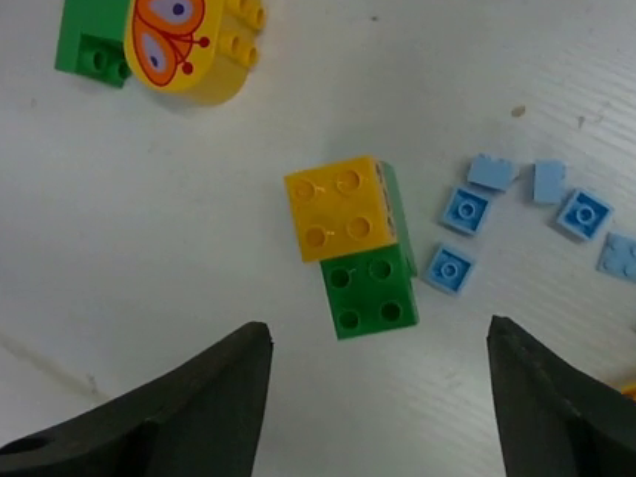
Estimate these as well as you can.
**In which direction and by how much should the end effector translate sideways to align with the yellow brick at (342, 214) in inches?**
Left by 0.5 inches

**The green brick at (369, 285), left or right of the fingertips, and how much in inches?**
Left by 0.2 inches

